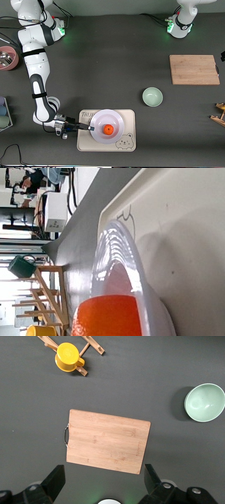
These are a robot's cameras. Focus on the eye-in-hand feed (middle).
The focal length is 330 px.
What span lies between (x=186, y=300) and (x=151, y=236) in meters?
0.08

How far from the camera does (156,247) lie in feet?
0.81

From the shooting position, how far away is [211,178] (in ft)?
0.57

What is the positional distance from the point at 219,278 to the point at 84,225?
20.13 inches

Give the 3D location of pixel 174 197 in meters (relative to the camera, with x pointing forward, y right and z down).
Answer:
(0.219, 0.042, -0.036)

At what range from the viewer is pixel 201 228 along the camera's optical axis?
18.2 centimetres

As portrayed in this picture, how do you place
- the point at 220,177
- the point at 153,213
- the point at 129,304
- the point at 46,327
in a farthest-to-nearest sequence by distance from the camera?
the point at 46,327, the point at 153,213, the point at 129,304, the point at 220,177

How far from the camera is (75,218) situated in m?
0.82

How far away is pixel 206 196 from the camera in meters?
0.18

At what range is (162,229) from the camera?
0.778 feet

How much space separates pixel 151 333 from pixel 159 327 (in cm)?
3.9

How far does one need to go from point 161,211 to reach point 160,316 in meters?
0.08

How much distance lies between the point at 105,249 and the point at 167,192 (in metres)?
0.07

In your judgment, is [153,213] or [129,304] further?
[153,213]

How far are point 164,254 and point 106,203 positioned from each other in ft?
0.84

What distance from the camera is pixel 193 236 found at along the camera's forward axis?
0.626 ft

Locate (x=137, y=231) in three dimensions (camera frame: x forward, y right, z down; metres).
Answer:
(0.296, 0.023, -0.018)

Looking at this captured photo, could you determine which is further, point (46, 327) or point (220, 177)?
point (46, 327)

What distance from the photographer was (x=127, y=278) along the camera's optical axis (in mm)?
260

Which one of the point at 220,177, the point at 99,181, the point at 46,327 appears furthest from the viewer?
the point at 46,327

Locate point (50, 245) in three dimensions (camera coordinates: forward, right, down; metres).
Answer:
(1.436, -0.266, -0.028)

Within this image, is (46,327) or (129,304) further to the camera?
(46,327)

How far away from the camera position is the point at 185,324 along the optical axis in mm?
197
